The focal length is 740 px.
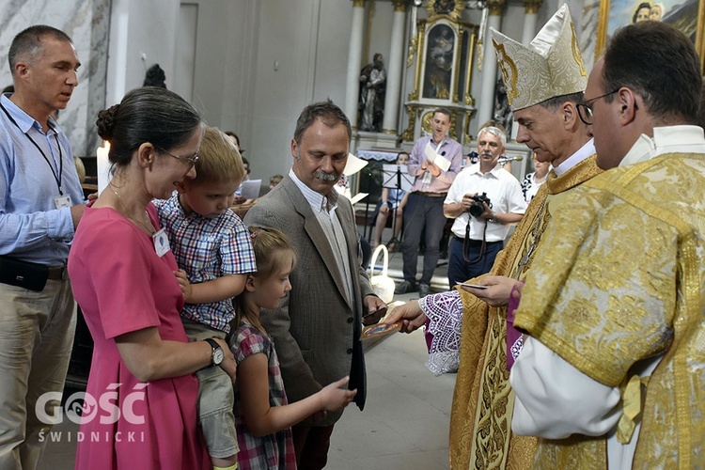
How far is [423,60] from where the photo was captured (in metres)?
14.8

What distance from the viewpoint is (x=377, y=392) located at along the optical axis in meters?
5.11

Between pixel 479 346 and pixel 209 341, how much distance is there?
3.47 ft

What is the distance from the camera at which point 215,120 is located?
15852mm

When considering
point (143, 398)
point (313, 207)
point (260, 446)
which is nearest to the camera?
point (143, 398)

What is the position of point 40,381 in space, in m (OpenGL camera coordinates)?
(-1.26, -0.59, -2.98)

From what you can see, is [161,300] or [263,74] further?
[263,74]

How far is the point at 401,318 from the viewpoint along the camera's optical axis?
8.67 feet

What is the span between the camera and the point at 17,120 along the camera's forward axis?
286 centimetres

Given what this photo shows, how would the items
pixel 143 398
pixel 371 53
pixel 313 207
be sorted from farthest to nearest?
pixel 371 53
pixel 313 207
pixel 143 398

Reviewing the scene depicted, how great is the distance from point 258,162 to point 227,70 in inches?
80.2

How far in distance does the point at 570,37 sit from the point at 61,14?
5.69 metres

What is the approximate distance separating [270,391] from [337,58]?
14383 mm

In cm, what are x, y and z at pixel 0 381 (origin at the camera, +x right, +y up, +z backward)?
(-126, -52, -265)

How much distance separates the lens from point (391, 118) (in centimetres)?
1505

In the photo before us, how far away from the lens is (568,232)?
1317 millimetres

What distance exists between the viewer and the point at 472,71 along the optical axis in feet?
49.0

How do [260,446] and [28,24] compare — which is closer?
[260,446]

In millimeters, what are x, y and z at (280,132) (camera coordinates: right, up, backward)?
(-1565, 2241, -16109)

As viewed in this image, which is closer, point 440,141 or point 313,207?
point 313,207

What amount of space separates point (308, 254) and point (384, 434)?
7.24 ft

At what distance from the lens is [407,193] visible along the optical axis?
10109mm

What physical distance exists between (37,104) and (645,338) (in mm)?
2508
